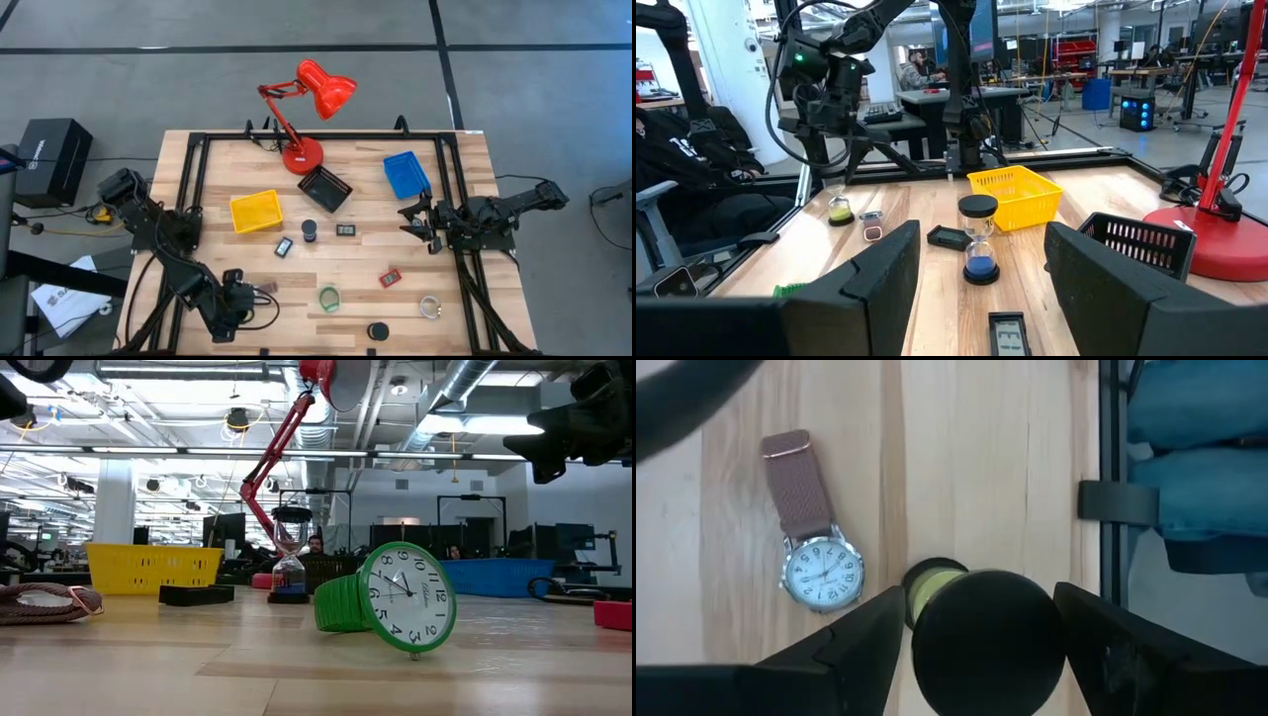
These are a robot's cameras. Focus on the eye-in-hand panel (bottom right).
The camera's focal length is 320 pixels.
How far does the hand need to go straight ahead to be even with the black frame rail @ (1110,477)? I need it in cm. Leave out the unit. Answer: 12.0
What is the projected distance from the fingertips to the brown-strapped watch @ (814,548) along the approach direction? I need it in cm. Leave out the unit. Answer: 4.9
Give me the depth of the small hourglass @ (987,642). I need it in cm. Leave out the unit. Answer: 8.6
teleop check: sideways distance from claw to the black frame rail @ (1110,477)? I need it in cm. Leave out the unit. Count right as positive. Answer: 9.5
Horizontally speaking, is the brown-strapped watch @ (814,548) right of the tool tip? Answer: No.
